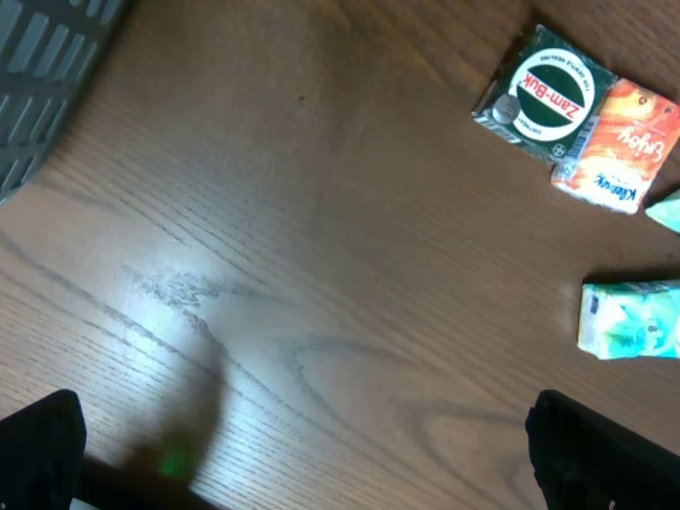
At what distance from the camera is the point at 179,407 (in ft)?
1.13

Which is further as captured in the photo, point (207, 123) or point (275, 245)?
point (275, 245)

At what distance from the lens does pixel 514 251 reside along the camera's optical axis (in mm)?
347

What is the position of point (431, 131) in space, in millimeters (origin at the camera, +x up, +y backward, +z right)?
(85, -321, 62)

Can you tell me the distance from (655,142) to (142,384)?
39.0cm

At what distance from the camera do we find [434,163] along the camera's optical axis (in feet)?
1.07

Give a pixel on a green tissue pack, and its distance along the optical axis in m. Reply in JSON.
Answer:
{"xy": [642, 315], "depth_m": 0.337}

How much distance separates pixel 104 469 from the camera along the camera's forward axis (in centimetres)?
35.0

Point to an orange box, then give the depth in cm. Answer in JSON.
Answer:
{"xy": [624, 142], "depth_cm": 30.6}

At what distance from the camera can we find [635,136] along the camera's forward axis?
1.003 feet

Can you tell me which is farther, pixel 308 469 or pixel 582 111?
pixel 308 469

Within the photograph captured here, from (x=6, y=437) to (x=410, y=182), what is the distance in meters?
0.29

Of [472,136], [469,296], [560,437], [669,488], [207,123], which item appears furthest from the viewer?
[469,296]

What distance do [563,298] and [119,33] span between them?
0.36 m

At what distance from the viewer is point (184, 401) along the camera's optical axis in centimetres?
34.4

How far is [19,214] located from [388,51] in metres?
0.28

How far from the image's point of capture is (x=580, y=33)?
318 mm

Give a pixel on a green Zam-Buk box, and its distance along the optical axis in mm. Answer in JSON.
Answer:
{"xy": [543, 102], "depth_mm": 301}

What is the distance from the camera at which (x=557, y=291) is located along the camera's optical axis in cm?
35.8

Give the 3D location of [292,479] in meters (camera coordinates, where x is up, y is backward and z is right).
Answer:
(-0.182, -0.370, -0.039)
